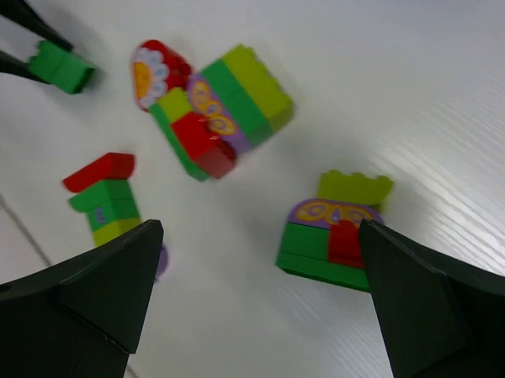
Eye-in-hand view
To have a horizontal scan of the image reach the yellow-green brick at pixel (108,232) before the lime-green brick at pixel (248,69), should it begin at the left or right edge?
left
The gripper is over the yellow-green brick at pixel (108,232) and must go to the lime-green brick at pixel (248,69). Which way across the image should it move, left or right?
right
